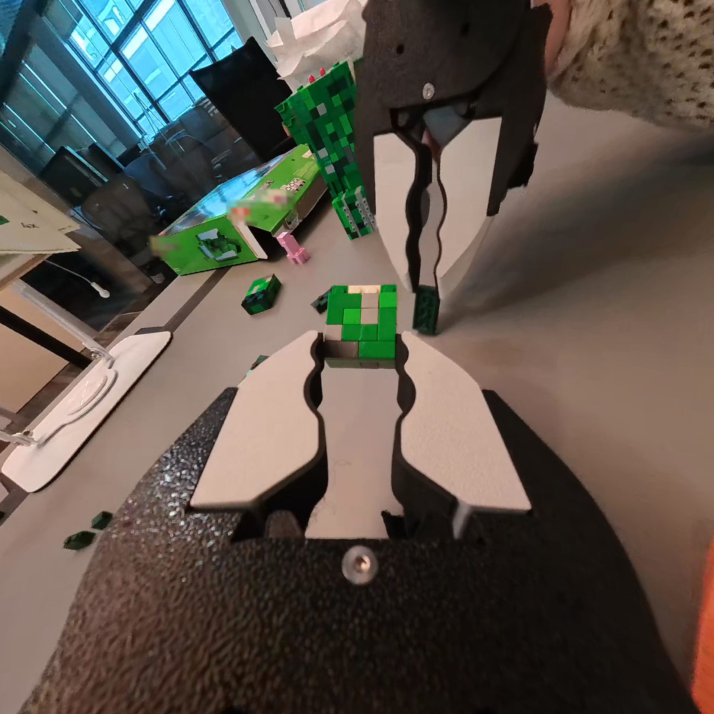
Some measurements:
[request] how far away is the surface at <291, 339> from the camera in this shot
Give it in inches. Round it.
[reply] 11in
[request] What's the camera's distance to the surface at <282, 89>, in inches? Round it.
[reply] 53in
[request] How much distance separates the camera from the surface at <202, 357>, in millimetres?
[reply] 347mm
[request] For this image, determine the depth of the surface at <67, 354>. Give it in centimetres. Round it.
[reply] 123cm
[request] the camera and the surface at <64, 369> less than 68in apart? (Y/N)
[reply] N
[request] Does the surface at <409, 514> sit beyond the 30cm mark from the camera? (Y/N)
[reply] N
